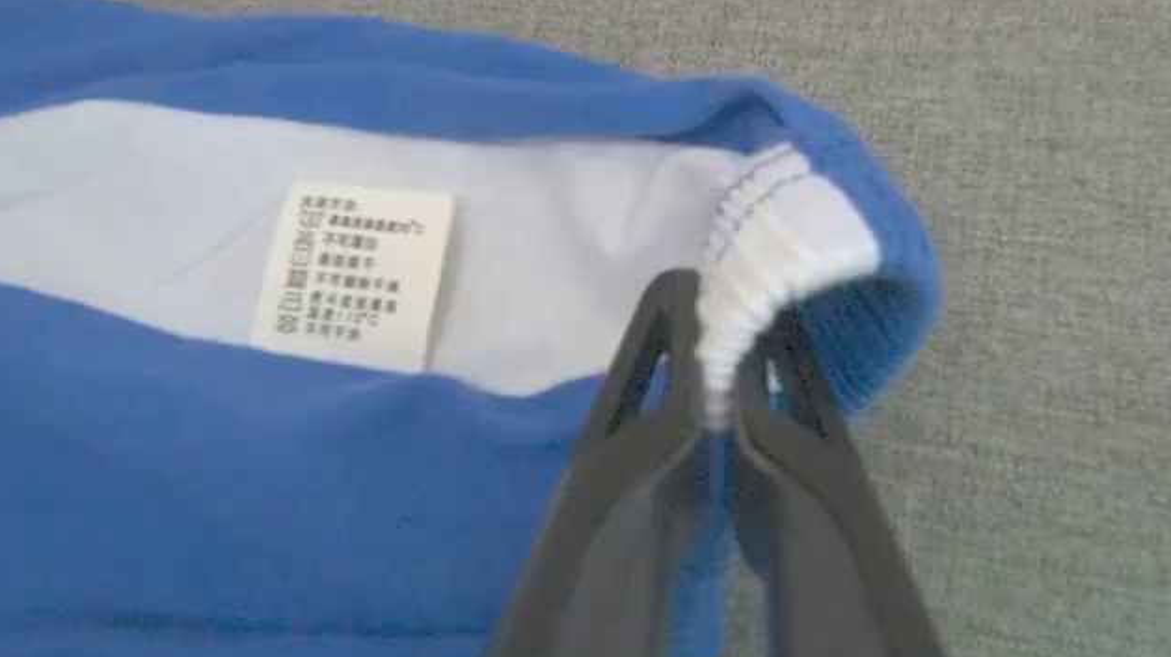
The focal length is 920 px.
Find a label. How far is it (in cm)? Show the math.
Pixel: (358, 276)
Edges: (337, 361), (372, 186)
Apparent size = √((372 - 337)² + (361 - 186)²) = 178 px
Physical size ≈ 2.7 cm
Depth = focal length · physical size / apparent size = 920 · 2.7 / 178 = 14.0 cm
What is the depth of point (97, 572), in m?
0.127
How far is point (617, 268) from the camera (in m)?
0.126
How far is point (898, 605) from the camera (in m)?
0.064
